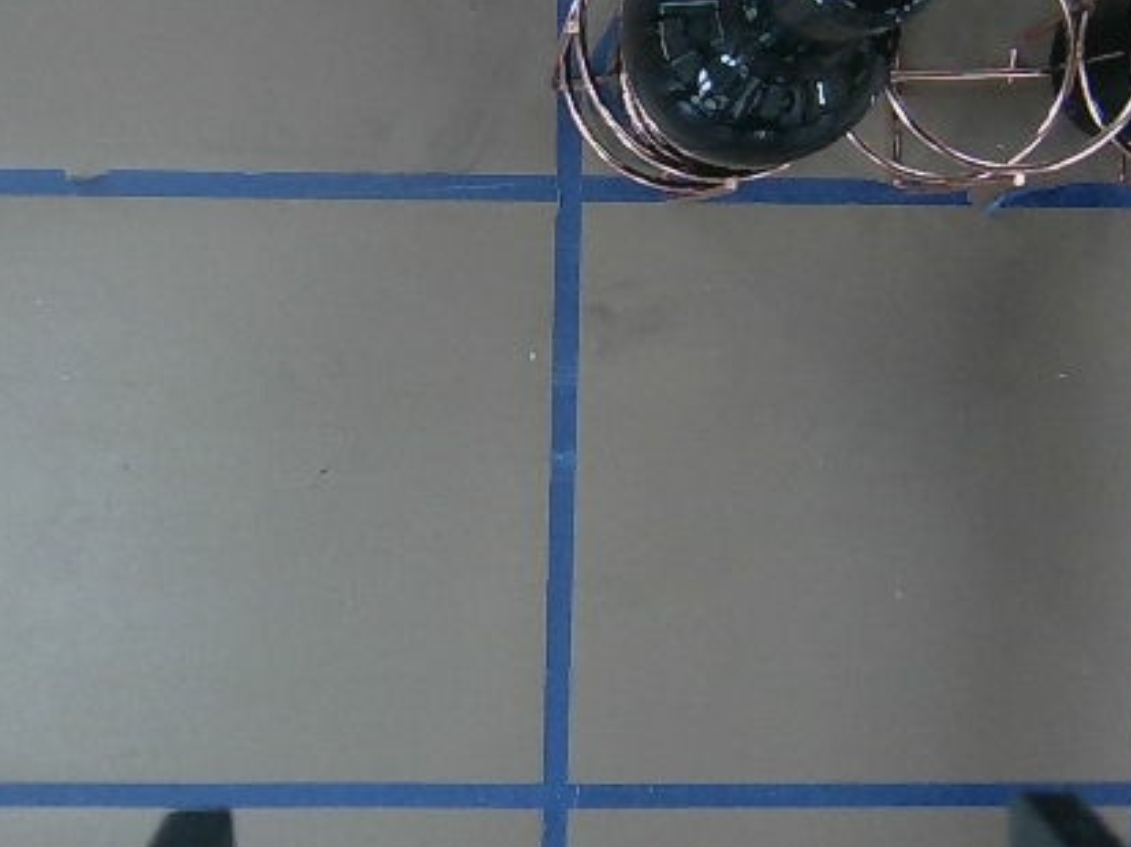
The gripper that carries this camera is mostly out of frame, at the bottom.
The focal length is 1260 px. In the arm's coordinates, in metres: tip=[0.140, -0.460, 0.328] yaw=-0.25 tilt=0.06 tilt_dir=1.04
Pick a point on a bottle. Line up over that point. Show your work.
Bottle: at (782, 72)
Where the gripper would land: (539, 484)
Error right in the picture ~ 0.054 m
Error up in the picture ~ 0.122 m
Picture right, in the arm's axes = (cos(yaw), sin(yaw)) = (cos(-0.25), sin(-0.25)) = (0.969, -0.247)
Picture up, in the arm's axes = (-sin(yaw), cos(yaw)) = (0.247, 0.969)
Move = error right * picture right + error up * picture up = 0.054 * (0.969, -0.247) + 0.122 * (0.247, 0.969) = (0.082, 0.105) m
Target = tip + move = (0.140, -0.460) + (0.082, 0.105) = (0.222, -0.355) m
Distance to move = sqrt(0.082**2 + 0.105**2) = 0.133 m
Already lined up (within 0.02 m)? 0.133 >= 0.02, so no
